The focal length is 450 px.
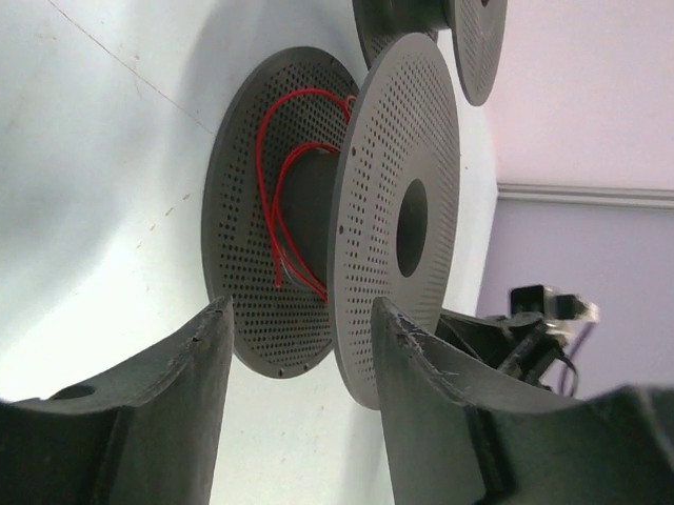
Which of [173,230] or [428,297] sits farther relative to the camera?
[428,297]

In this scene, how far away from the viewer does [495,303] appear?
0.928 metres

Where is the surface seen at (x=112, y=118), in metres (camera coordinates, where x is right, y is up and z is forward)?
(-0.077, 0.046, 0.151)

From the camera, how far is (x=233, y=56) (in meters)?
0.201

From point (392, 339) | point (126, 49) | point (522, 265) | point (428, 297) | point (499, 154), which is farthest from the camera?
point (522, 265)

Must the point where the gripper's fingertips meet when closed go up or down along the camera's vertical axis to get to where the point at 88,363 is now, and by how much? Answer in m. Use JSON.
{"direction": "down", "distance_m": 0.020}

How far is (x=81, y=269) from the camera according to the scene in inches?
5.78

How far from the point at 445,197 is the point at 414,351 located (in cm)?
21.9

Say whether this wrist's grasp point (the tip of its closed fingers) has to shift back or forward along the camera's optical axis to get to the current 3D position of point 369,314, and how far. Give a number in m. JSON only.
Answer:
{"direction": "forward", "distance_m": 0.056}

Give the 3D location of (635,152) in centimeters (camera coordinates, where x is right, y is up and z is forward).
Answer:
(49.8, 16.8, 78.5)

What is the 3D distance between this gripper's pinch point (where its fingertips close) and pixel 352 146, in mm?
64

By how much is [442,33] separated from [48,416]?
20.40 inches

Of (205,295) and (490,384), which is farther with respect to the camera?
(205,295)

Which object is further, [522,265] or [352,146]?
[522,265]

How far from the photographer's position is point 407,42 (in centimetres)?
20.5

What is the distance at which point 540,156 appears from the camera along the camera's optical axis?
85.8 cm

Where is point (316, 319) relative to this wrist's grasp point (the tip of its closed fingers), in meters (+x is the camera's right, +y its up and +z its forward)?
(-0.002, -0.024, 0.143)

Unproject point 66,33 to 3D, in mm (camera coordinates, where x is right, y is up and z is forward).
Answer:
(-83, 68, 133)

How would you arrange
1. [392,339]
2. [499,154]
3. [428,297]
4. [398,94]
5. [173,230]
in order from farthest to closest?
[499,154] → [428,297] → [398,94] → [173,230] → [392,339]

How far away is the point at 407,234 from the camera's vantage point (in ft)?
0.926

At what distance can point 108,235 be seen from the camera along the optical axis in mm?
155

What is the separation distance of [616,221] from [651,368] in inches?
11.05

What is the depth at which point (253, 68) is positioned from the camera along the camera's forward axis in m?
0.215

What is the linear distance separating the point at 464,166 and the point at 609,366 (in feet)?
1.538

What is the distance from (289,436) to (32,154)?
8.88 inches

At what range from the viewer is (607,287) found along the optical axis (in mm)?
869
